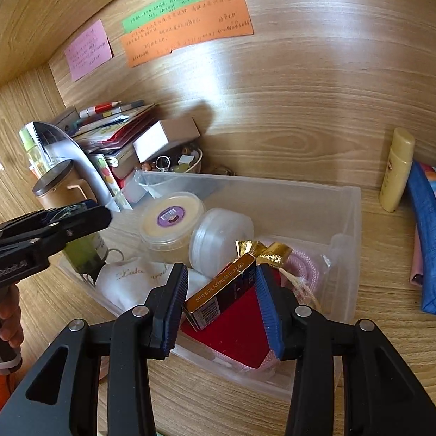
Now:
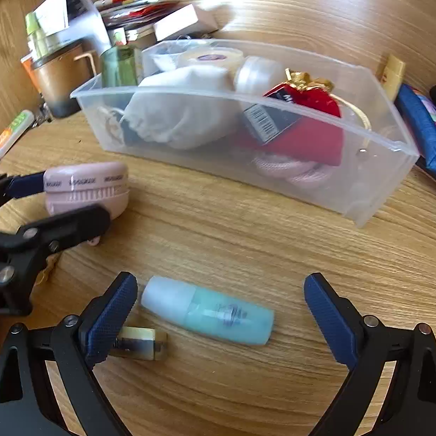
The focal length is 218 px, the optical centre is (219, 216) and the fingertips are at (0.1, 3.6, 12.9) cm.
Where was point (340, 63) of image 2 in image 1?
[317, 187]
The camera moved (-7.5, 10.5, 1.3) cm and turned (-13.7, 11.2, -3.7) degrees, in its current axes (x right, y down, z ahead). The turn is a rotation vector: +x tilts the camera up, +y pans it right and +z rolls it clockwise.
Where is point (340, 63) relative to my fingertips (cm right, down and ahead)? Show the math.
Match in image 1: (317, 187)
Lens distortion: too large to triangulate
Estimated depth ≈ 16.3 cm
Right of the camera ≈ 13.1 cm
Down from the camera ≈ -16.6 cm
Offset = (right, down, depth) - fingertips = (13.1, -16.6, 16.3) - (0.1, 3.6, 12.9) = (13.0, -20.2, 3.4) cm
Is that point where the fingertips would close? no
